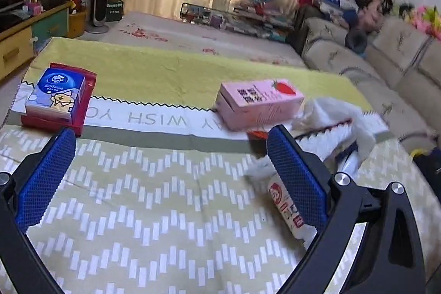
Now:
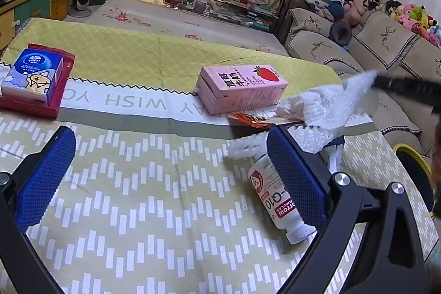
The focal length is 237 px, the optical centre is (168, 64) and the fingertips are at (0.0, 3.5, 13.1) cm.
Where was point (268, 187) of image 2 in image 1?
[286, 199]
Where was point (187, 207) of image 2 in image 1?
[209, 220]
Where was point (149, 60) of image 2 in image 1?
[169, 77]
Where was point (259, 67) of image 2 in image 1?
[276, 81]
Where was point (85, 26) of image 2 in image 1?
[105, 44]
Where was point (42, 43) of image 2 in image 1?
[64, 63]
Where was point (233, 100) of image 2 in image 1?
[252, 115]
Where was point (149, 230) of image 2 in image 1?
[171, 242]
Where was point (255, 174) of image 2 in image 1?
[274, 186]
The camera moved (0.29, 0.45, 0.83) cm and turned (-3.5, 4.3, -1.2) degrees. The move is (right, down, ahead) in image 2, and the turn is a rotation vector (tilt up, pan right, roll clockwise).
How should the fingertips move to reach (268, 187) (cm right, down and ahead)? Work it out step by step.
Same point in image 1: (286, 199)
Lens distortion: too large to triangulate
Depth ≈ 16.4 cm
Right of the camera ≈ 8.3 cm
Down from the camera ≈ 10.2 cm
Offset = (right, down, depth) - fingertips = (8.3, 10.2, 16.4) - (0.0, 3.5, 13.1) = (8.3, 6.7, 3.3) cm
Would the fingertips close on that exact spot? no
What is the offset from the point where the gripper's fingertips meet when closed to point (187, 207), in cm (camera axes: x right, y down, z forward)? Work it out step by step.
Same point in image 1: (209, 220)
Lens distortion: too large to triangulate
Depth ≈ 16.5 cm
Right of the camera ≈ 1.6 cm
Down from the camera ≈ 11.5 cm
Offset = (right, down, depth) - fingertips = (1.6, 11.5, 16.5) - (0.0, 3.5, 13.1) = (1.6, 8.0, 3.4) cm
Would the fingertips close on that exact spot? no
